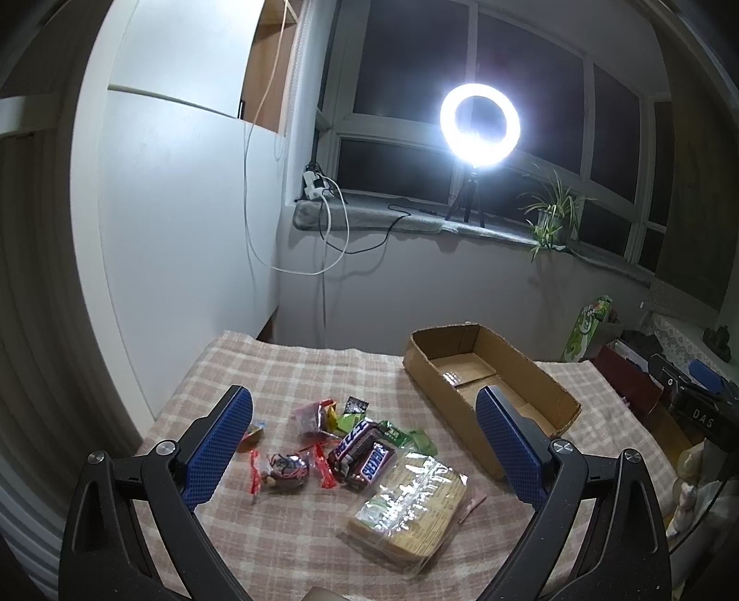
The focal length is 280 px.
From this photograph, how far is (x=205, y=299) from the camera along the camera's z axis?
16.58 inches

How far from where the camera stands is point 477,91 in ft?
2.058

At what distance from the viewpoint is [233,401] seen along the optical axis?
0.297ft

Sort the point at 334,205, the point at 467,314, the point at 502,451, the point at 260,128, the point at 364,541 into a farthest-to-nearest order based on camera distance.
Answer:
the point at 467,314 > the point at 334,205 > the point at 260,128 > the point at 364,541 > the point at 502,451

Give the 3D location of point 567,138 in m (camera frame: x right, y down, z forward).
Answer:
(1.288, -1.075, 1.218)

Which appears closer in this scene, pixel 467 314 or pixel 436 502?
pixel 436 502

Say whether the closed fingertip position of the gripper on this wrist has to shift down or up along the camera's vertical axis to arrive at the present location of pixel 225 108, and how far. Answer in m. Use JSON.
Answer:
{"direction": "up", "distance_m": 0.360}

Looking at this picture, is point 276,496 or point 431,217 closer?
point 276,496

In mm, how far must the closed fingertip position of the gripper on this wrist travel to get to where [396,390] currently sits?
296

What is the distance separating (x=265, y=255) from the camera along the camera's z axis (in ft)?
2.281

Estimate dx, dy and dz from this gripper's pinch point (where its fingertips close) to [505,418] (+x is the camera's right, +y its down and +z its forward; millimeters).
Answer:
(48, 2, -48)

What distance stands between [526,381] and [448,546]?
0.976 ft

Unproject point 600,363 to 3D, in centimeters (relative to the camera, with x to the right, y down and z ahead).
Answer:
(82.0, 19.2, 72.2)

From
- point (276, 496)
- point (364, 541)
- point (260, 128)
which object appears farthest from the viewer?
point (260, 128)

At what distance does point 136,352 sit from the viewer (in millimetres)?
251

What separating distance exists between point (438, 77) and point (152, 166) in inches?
61.70

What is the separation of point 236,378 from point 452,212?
0.770 meters

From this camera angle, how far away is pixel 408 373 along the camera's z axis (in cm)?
44.9

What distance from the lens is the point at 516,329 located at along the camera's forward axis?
90.6 cm

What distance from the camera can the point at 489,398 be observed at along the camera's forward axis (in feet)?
0.312

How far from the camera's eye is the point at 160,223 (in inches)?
10.74

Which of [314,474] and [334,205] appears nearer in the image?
[314,474]

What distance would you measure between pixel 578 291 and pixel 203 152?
1170 millimetres

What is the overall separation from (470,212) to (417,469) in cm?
81.2

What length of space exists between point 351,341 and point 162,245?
707 mm

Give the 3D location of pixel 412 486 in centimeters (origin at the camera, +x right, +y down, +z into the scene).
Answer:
(4.5, 16.8, 22.8)

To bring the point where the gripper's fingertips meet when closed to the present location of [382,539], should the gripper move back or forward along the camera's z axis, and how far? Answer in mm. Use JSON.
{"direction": "forward", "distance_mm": 46}
